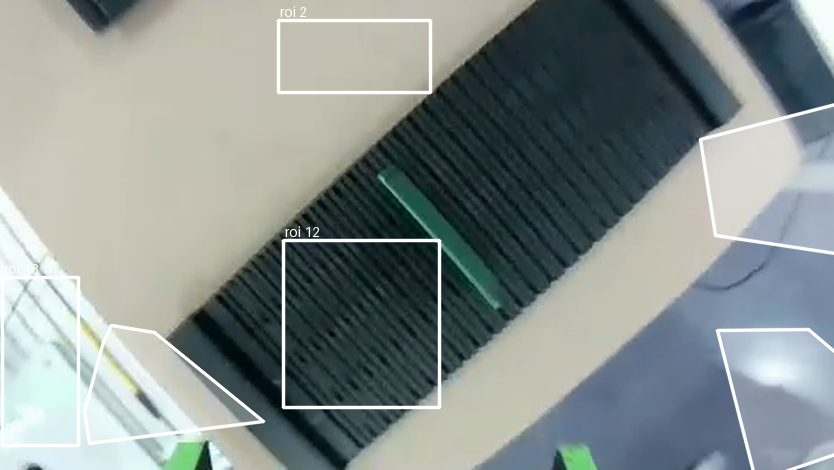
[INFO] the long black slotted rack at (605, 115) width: 17.5 centimetres.
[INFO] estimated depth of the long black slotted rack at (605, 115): 46.5 centimetres.
